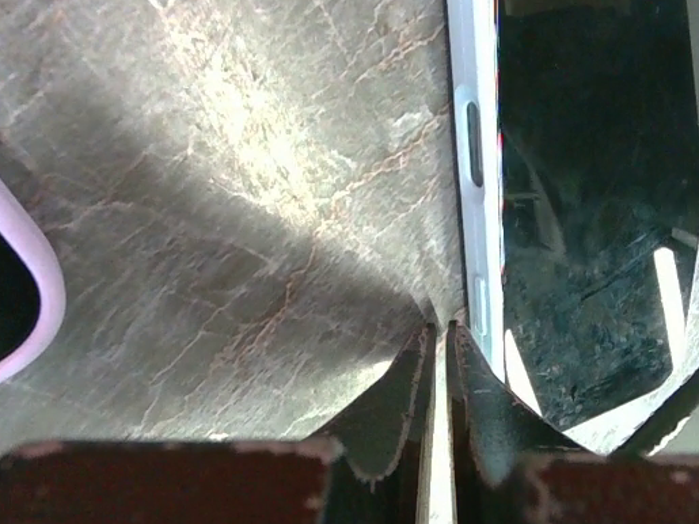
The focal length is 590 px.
Judging by eye, pixel (x=0, y=399) is 11.1 cm from the camera.
Seen from the camera, pixel (x=568, y=310) lies at a depth of 15.1 cm.
The straight-line distance between pixel (x=568, y=310) and pixel (x=477, y=154) is 5.2 cm.
From the viewpoint of this photo, pixel (x=348, y=383) is 14.5 cm away.
Comparing pixel (x=682, y=30) with pixel (x=215, y=178), the object at greater depth is pixel (x=682, y=30).
Measured in 3D, the distance from pixel (x=348, y=383) to pixel (x=0, y=399) is 6.8 cm.
Judging by eye, pixel (x=371, y=69) is 11.9 cm from the camera.
The photo places pixel (x=477, y=154) at a depth of 13.1 cm.
